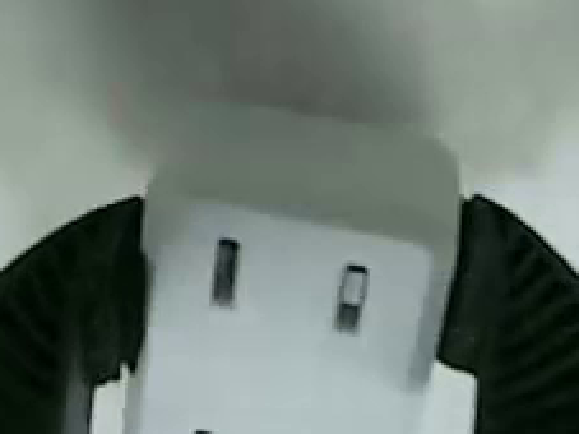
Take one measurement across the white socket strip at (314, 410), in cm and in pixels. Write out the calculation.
True span ≈ 3.2 cm
Edge pixels: (132, 383), (420, 426)
Span in pixels = √((420 - 132)² + (426 - 383)²) = 291 px
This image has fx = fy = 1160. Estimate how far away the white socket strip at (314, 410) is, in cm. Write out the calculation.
Depth = focal length × true span / span in pixels = 1160 × 3.2 / 291 = 12.8 cm
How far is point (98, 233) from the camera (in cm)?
11.9
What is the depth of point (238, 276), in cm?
12.0
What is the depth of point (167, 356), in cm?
12.5
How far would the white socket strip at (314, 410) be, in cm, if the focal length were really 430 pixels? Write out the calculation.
Depth = focal length × true span / span in pixels = 430 × 3.2 / 291 = 4.7 cm
